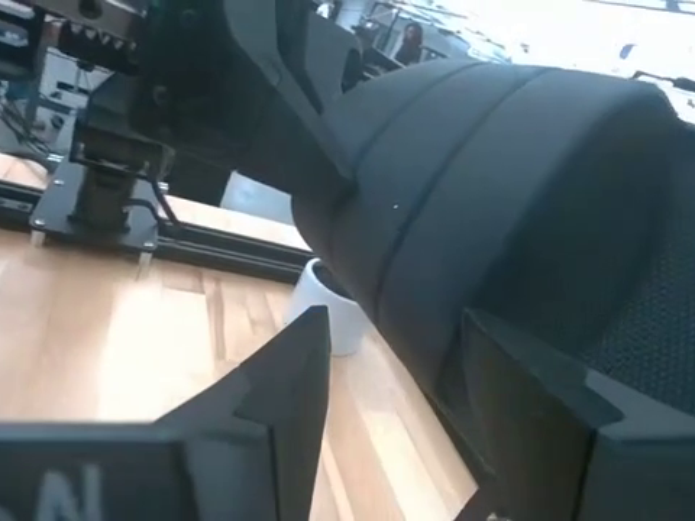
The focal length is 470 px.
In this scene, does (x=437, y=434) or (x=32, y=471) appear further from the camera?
(x=437, y=434)

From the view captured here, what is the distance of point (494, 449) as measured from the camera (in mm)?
79

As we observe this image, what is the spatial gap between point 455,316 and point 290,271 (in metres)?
0.534

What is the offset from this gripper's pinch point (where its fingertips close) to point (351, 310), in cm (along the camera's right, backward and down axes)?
(-0.5, -40.0, 3.6)

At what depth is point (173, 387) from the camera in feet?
1.294

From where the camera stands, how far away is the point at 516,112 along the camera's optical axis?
11.1cm

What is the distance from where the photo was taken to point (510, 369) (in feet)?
0.261

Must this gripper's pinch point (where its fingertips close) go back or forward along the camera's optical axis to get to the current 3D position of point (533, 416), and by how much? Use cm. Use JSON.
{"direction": "back", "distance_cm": 4.0}

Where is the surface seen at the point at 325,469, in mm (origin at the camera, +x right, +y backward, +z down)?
(-19, -388, 173)

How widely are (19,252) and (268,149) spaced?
0.435m

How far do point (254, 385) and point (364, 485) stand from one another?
0.367 meters

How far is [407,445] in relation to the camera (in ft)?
1.498

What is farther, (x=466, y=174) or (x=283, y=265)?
(x=283, y=265)

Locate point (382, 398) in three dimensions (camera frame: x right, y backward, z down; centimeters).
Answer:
(3.8, -50.3, 14.8)

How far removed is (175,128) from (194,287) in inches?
15.80

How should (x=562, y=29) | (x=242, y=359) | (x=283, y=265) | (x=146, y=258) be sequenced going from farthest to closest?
(x=562, y=29), (x=283, y=265), (x=146, y=258), (x=242, y=359)

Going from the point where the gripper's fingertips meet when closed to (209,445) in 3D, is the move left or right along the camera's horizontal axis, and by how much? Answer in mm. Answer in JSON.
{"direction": "left", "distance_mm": 20}

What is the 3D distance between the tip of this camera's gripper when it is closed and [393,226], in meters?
0.029

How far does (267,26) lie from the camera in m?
0.147

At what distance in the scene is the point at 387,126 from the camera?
0.132m

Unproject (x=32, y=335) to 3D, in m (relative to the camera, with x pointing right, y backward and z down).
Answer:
(-0.256, -0.376, 0.061)

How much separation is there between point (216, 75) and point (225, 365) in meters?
0.344

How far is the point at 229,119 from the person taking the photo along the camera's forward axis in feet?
0.479

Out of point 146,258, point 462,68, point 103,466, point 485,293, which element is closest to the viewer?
point 103,466

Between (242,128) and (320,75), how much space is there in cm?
3.9

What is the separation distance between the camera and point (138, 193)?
1.939 feet

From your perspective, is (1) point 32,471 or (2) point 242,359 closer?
(1) point 32,471
